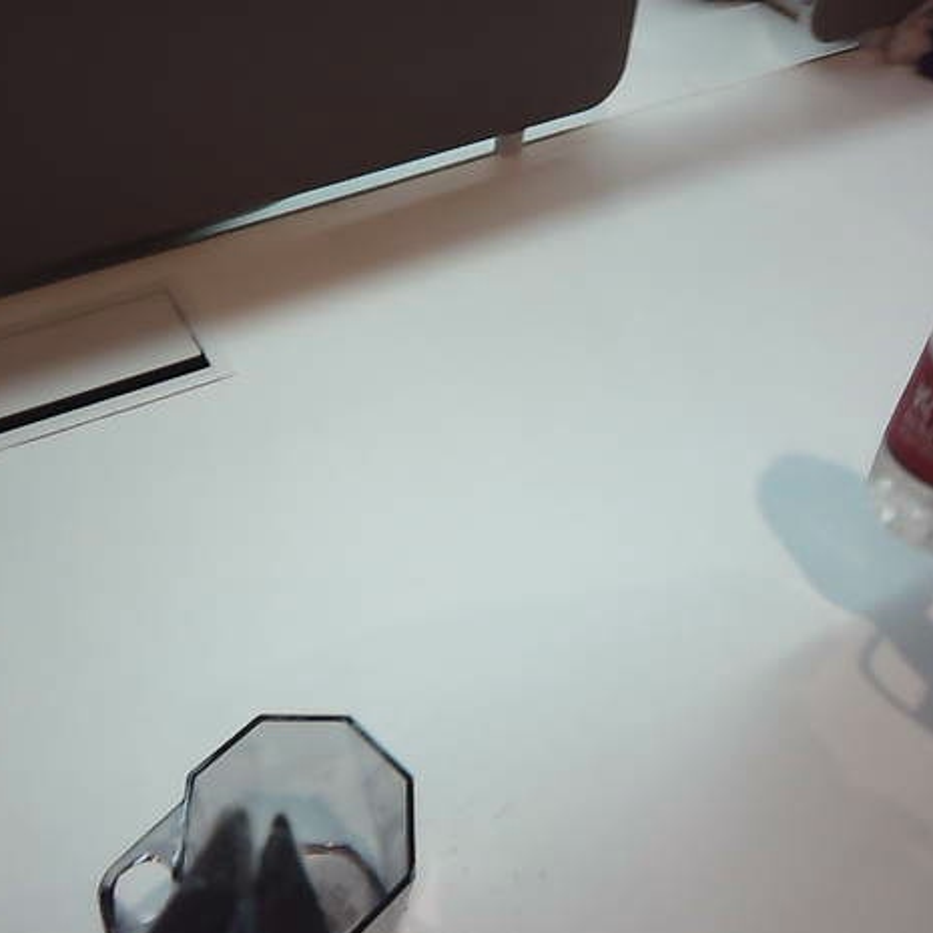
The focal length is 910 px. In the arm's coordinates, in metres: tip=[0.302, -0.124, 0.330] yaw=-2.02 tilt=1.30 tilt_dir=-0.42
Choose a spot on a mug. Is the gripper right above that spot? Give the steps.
Mug: at (318, 771)
Spot straight below the gripper: below the image
Offset right in the image ≈ -0.021 m
Offset up in the image ≈ 0.128 m
Image right, in the arm's axes = (cos(yaw), sin(yaw)) = (cos(-2.02), sin(-2.02)) = (-0.434, -0.901)
Image up, in the arm's axes = (-sin(yaw), cos(yaw)) = (0.901, -0.434)
Move = offset right * image right + offset up * image up = -0.021 * (-0.434, -0.901) + 0.128 * (0.901, -0.434) = (0.124, -0.037) m
Goal = tip + move = (0.302, -0.124) + (0.124, -0.037) = (0.426, -0.161) m
Distance to move = sqrt(0.124^2 + (-0.037)^2) = 0.129 m
Lined up (within 0.02 m)? 0.129 >= 0.02, so no
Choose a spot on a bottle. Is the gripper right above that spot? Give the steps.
Bottle: at (919, 480)
Spot straight below the gripper: below the image
Offset right in the image ≈ 0.220 m
Offset up in the image ≈ 0.223 m
Image right, in the arm's axes = (cos(yaw), sin(yaw)) = (cos(-2.02), sin(-2.02)) = (-0.434, -0.901)
Image up, in the arm's axes = (-sin(yaw), cos(yaw)) = (0.901, -0.434)
Move = offset right * image right + offset up * image up = 0.220 * (-0.434, -0.901) + 0.223 * (0.901, -0.434) = (0.105, -0.295) m
Goal = tip + move = (0.302, -0.124) + (0.105, -0.295) = (0.407, -0.419) m
Distance to move = sqrt(0.105^2 + (-0.295)^2) = 0.313 m
Lined up (within 0.02 m)? 0.313 >= 0.02, so no
